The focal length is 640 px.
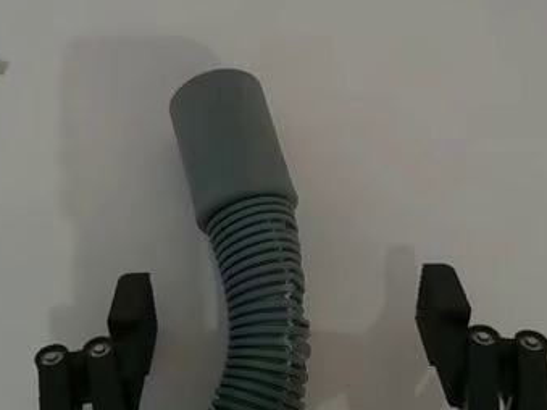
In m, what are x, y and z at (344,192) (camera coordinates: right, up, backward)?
(0.022, 0.004, -0.196)

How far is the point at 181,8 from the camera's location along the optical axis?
0.213 metres

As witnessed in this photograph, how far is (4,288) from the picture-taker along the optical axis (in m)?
0.176

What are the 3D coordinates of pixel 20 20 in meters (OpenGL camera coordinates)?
(-0.083, 0.061, -0.206)

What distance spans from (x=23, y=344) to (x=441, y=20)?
170 millimetres

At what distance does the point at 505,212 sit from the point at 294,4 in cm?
9.8

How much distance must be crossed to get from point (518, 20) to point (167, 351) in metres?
0.164

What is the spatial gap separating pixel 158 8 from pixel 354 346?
0.415 feet

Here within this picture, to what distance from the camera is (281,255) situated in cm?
15.2

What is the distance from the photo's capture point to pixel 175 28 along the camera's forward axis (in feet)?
0.691

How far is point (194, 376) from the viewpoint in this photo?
0.569 feet

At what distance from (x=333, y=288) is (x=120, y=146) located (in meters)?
0.078

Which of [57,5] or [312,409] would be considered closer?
[312,409]

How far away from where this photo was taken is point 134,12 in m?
0.211

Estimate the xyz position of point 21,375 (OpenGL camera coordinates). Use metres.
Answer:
(-0.068, -0.046, -0.169)

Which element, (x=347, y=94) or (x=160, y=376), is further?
(x=347, y=94)

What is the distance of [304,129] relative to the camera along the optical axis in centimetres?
20.2

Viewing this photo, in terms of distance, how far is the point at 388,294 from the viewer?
0.611ft

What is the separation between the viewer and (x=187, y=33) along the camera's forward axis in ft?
0.690
